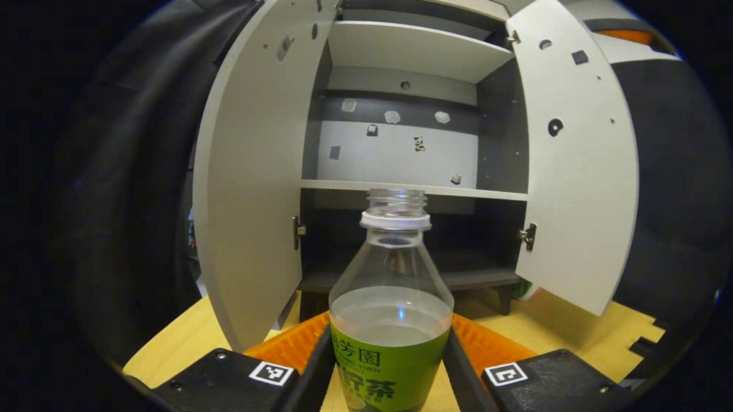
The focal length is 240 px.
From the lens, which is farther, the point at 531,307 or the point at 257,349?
the point at 531,307

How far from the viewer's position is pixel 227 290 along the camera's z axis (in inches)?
6.17

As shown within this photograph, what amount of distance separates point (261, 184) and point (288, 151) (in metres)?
0.097

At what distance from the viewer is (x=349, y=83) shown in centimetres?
60.3

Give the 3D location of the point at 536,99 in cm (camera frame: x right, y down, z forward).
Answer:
(34.8, -26.3, 34.1)

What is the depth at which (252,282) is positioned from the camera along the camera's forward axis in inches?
8.15

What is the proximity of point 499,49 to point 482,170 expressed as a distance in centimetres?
41.5

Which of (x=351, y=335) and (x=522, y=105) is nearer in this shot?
(x=351, y=335)

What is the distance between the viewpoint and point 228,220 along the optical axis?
167mm

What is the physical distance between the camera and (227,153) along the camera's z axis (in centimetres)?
15.4

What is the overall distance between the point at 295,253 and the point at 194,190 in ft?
0.858

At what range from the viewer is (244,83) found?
14.8cm

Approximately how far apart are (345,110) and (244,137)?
501 millimetres

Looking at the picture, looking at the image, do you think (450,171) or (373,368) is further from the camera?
(450,171)

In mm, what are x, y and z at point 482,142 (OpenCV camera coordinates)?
(347, -225, 621)

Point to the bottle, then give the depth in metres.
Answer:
(391,311), 0.087 metres

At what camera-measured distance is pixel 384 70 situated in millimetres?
606

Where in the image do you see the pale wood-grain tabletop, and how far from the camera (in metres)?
[565,325], 0.329 metres

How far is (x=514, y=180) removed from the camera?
1.522 feet
